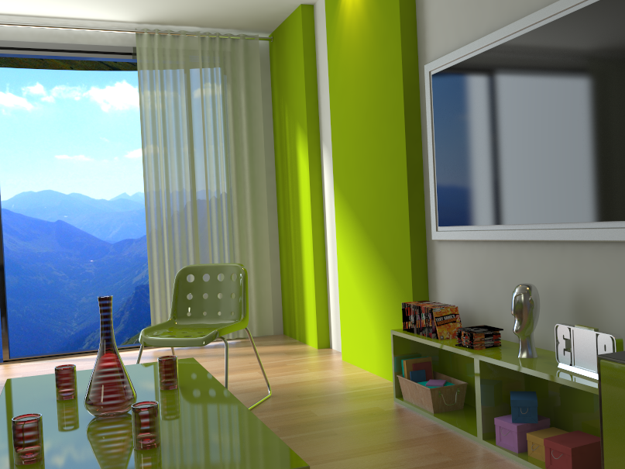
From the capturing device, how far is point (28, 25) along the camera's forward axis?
17.4 feet

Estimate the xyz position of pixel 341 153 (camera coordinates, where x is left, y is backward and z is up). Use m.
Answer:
(-0.20, -4.62, 0.54)

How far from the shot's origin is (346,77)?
4.48m

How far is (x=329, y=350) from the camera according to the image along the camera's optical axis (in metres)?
5.21

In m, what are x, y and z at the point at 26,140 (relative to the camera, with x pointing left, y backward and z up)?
(4.57, -11.17, 1.50)

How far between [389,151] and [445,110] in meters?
0.55

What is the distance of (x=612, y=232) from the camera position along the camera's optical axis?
243 centimetres

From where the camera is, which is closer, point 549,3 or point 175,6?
point 549,3

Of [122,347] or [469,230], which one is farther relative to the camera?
[122,347]

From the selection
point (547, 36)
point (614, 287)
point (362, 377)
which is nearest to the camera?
point (614, 287)

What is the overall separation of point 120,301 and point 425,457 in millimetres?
9602

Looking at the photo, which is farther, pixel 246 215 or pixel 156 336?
pixel 246 215

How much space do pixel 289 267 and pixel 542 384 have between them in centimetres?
325

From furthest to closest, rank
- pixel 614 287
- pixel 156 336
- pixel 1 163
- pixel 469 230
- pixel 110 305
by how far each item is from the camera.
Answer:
1. pixel 1 163
2. pixel 156 336
3. pixel 469 230
4. pixel 614 287
5. pixel 110 305

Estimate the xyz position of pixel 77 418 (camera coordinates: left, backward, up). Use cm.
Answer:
(78, -231, -61)

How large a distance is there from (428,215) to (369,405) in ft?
3.49

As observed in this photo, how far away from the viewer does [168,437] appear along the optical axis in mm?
2029

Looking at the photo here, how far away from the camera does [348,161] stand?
4.52m

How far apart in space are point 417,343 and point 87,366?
2669mm

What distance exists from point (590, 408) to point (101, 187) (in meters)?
10.1

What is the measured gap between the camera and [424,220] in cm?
379

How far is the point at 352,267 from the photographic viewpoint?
4.54m

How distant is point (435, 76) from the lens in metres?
3.55
